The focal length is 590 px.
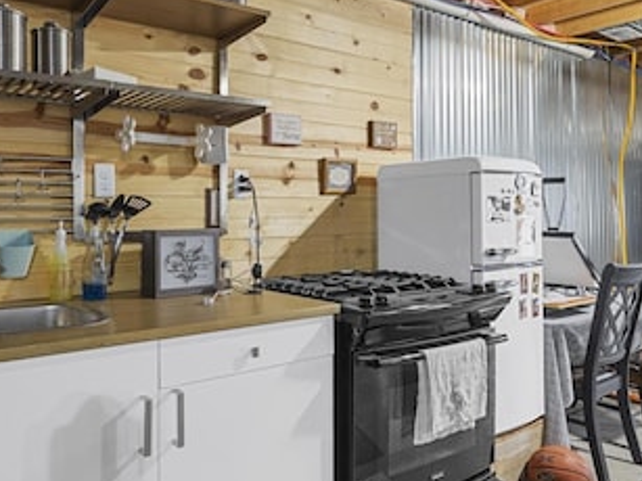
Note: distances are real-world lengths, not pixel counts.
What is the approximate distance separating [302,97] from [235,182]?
60 centimetres

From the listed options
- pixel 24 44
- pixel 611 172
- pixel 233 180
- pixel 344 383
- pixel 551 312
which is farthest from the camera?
pixel 611 172

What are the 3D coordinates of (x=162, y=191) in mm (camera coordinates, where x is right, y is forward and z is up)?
(-671, 2354, 206)

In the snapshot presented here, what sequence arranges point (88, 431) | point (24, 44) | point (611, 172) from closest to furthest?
point (88, 431) → point (24, 44) → point (611, 172)

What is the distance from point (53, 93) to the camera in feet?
6.14

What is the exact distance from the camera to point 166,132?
2.35 meters

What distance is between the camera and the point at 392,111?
3326 mm

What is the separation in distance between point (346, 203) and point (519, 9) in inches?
77.1

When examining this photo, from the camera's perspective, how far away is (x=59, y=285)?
6.40 ft

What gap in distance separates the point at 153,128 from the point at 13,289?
0.85m

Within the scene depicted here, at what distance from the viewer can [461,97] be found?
3.73 meters

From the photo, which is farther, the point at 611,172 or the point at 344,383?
the point at 611,172

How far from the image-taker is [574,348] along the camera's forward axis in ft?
10.4

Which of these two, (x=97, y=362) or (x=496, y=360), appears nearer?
(x=97, y=362)

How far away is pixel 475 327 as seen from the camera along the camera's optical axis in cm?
242

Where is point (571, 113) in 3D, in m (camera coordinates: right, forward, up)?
(1.74, 4.72, 0.92)

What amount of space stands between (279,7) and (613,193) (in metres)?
3.67

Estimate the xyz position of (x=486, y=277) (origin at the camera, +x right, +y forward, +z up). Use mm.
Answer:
(687, 2779, -160)

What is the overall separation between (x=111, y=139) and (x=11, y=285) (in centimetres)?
69

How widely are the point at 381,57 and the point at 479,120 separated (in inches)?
36.5

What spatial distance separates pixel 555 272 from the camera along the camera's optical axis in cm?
397

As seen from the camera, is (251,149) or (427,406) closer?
(427,406)

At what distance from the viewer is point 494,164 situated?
280cm
